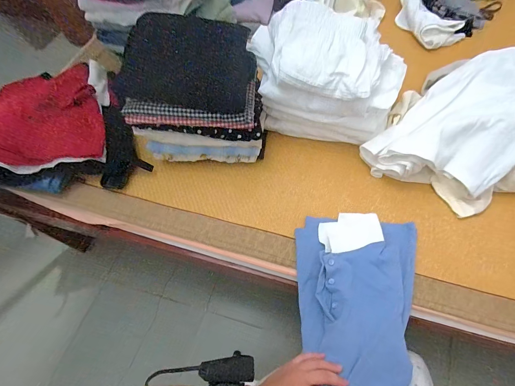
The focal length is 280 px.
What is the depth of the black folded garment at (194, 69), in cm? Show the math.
Endpoints: (124, 50), (255, 73)
Real span ~ 26.0 cm
Span in pixels = sqrt((255 - 124)**2 + (73 - 50)**2) = 133 px
Depth = focal length * real span / span in pixels = 280 * 26.0 / 133 = 54.7 cm
